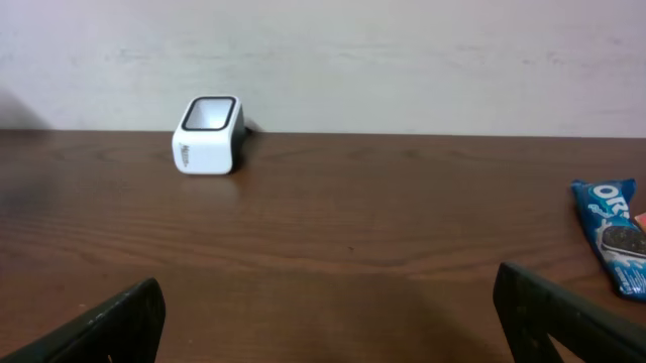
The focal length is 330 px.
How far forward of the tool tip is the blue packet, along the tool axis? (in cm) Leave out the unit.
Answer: 19.4
